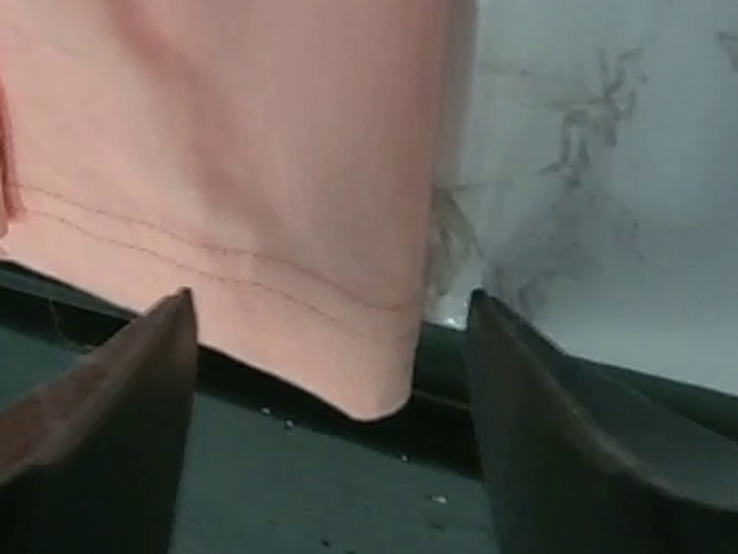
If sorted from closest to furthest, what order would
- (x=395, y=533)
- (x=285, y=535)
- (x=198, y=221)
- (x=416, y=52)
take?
1. (x=416, y=52)
2. (x=198, y=221)
3. (x=395, y=533)
4. (x=285, y=535)

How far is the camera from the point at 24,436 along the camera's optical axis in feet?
0.282

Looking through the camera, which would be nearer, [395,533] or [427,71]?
[427,71]

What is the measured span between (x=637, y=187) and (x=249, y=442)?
118 mm

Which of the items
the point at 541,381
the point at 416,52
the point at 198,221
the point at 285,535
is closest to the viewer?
the point at 541,381

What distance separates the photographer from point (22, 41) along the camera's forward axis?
163 mm

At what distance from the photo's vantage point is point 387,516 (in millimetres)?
195

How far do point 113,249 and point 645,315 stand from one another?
10.8 cm

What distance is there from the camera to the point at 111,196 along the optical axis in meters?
0.171

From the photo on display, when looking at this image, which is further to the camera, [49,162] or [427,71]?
[49,162]

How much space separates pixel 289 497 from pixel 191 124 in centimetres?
10.1

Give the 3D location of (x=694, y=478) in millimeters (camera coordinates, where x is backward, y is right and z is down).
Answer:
(-73, 28, 17)

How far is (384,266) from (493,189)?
0.024 meters

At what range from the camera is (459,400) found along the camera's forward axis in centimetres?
17.1

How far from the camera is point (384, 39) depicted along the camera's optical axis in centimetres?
12.8

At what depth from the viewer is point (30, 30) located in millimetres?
161

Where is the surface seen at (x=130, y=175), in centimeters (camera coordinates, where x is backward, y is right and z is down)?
(-16.6, -4.9, -2.1)

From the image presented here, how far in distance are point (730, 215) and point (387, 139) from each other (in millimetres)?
54

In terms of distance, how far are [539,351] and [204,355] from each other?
10.7cm

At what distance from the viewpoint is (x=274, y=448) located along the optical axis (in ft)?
0.663

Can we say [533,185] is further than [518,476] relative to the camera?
Yes

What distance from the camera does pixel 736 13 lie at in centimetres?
10.7

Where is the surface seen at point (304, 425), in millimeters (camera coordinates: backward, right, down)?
(-193, -15, 34)
